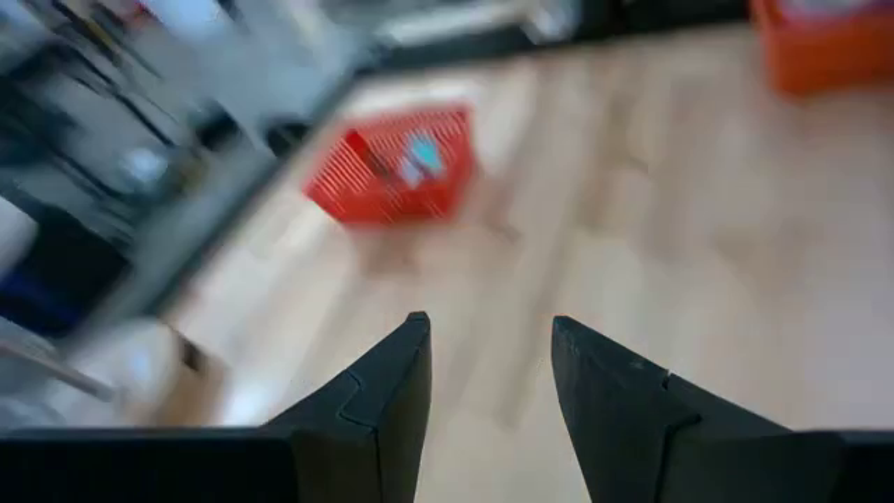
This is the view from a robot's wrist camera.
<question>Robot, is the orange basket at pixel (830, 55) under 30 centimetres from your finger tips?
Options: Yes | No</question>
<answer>No</answer>
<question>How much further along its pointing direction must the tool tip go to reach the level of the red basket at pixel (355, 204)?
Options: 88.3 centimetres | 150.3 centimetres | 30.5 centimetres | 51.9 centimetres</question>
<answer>30.5 centimetres</answer>
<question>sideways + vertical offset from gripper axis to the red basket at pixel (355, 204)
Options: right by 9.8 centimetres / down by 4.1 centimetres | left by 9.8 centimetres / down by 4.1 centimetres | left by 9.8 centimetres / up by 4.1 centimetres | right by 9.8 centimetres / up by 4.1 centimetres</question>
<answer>left by 9.8 centimetres / down by 4.1 centimetres</answer>
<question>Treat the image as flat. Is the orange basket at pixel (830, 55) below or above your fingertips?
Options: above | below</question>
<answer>above</answer>
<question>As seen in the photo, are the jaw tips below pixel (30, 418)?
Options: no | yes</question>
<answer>no</answer>
